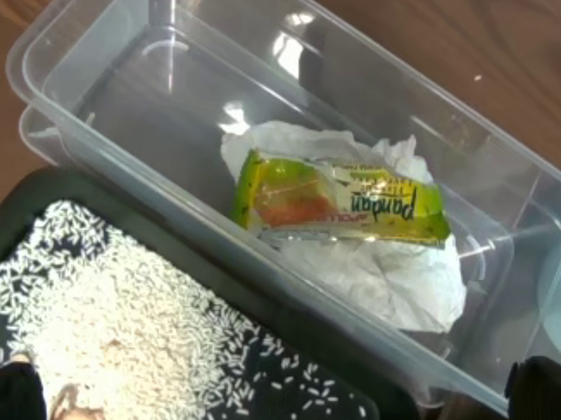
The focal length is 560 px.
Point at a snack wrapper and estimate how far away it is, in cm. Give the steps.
Pixel: (340, 203)
Endpoints: (236, 188), (443, 216)
Span in pixels = sqrt((443 - 236)^2 + (216 - 188)^2) = 209 px
True span: about 13.1 cm
Distance = focal length * true span / span in pixels = 560 * 13.1 / 209 = 35.1 cm
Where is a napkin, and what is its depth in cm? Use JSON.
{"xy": [389, 268], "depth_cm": 35.5}
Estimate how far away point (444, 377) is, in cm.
31.7
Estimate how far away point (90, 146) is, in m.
0.281
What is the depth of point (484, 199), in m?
0.379
